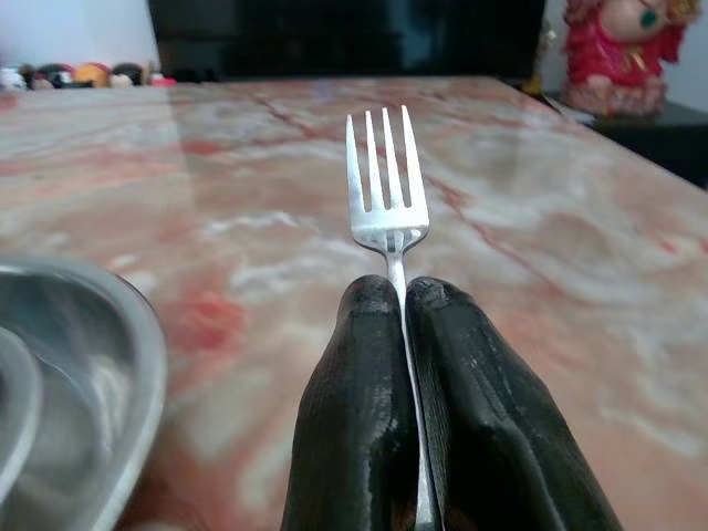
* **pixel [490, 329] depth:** 7.3 centimetres
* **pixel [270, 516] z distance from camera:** 12.6 centimetres
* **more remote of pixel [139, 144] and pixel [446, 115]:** pixel [446, 115]
